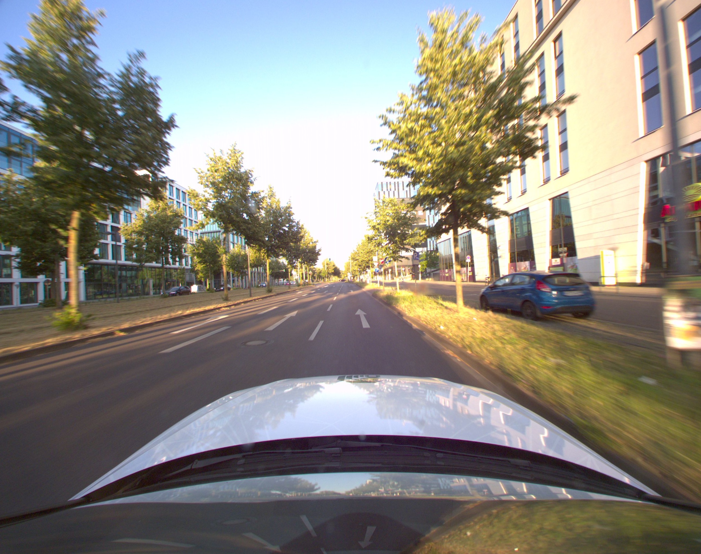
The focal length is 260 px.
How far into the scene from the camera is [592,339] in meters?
4.52

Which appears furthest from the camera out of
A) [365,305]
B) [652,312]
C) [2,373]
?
[365,305]

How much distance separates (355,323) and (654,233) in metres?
19.8

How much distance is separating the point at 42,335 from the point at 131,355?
16.1 feet

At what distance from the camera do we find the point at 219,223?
18902 mm

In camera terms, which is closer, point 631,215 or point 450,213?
point 450,213

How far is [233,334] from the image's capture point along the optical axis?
7.50 metres

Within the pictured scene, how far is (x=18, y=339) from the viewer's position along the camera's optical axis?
7.26 metres

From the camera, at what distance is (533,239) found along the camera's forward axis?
75.3 ft

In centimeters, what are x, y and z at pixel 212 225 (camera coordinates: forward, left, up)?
(1872, 1017, 354)

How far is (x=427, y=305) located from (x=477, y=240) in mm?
25599

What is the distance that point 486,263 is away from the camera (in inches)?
1217

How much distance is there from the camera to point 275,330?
25.9 feet

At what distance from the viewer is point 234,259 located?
45.4 metres

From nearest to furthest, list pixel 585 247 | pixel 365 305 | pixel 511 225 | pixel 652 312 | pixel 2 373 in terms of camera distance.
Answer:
pixel 2 373 → pixel 652 312 → pixel 365 305 → pixel 585 247 → pixel 511 225

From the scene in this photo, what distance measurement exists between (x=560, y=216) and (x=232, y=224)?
24467 mm

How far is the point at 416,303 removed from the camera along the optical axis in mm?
12291

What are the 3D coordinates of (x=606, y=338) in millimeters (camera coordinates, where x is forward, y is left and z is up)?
(4930, -4722, -1166)

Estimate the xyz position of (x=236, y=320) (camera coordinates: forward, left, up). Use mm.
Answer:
(10142, 4610, -1724)

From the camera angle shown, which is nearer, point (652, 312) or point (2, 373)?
point (2, 373)

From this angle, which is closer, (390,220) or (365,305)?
(365,305)

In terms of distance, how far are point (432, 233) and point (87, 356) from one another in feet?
33.0

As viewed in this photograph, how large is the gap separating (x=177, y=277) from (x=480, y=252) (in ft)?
164
